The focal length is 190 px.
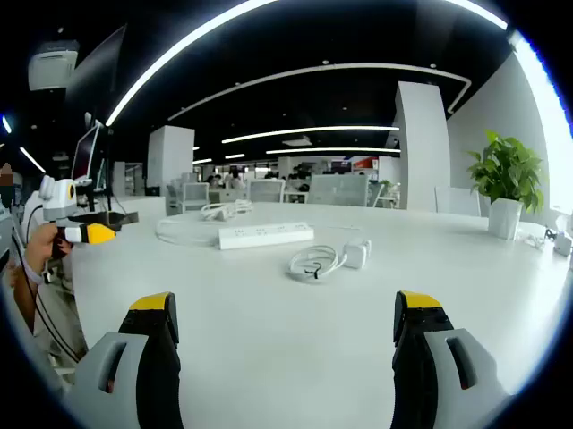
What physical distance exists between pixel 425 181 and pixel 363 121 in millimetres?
2366

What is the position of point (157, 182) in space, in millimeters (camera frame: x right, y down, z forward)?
(-3161, -783, 3881)

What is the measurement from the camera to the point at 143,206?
167.0 cm

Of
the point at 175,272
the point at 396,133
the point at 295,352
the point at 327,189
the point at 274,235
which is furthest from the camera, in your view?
the point at 396,133

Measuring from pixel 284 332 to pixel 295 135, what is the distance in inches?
196.57

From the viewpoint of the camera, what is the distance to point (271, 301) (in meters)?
0.185

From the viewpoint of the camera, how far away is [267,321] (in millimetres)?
154

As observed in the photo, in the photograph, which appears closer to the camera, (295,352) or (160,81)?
(295,352)

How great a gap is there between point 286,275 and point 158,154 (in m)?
5.068

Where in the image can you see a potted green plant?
[507,183]

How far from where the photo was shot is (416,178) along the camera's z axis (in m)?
2.074

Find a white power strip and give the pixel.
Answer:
(266, 235)

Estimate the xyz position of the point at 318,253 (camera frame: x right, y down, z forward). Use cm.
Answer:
(5.8, 6.9, 32.6)

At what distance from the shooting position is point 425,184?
6.637 ft

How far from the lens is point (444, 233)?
1.363ft

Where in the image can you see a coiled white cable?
[313,264]

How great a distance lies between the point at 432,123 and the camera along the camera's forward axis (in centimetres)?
179.0

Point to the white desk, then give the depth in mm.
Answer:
(295, 340), 129 mm

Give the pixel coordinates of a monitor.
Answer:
(85, 156)

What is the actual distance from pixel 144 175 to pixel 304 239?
5.972 meters

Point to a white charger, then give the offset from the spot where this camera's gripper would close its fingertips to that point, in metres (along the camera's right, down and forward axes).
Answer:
(355, 254), offset (0.091, 0.003, 0.130)

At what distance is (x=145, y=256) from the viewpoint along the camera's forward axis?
0.277m

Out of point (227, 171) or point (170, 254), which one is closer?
point (170, 254)
